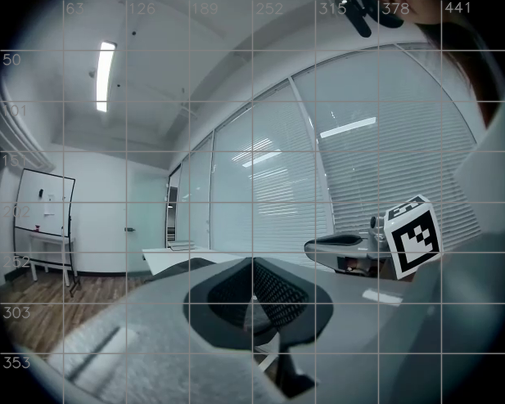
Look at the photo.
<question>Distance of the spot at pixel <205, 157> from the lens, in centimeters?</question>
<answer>154.6</answer>
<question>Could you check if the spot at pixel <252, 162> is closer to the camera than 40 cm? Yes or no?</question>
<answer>No</answer>
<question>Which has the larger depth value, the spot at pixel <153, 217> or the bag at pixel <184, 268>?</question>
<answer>spot at pixel <153, 217></answer>
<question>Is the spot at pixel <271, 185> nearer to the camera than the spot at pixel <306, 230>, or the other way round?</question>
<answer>spot at pixel <306, 230></answer>
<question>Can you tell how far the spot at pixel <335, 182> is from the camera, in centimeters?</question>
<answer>59.2</answer>
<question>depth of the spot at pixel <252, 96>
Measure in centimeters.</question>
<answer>108.5</answer>
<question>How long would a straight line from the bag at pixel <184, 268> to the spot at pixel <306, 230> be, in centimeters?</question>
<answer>64.8</answer>
